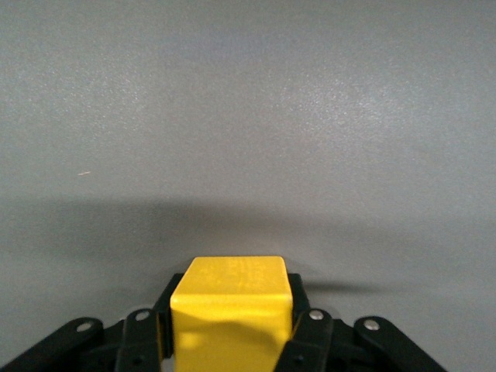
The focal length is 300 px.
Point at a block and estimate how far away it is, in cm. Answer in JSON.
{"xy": [232, 306], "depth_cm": 11.7}
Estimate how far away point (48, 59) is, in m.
0.156
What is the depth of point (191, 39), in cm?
15.6
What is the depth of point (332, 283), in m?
0.166
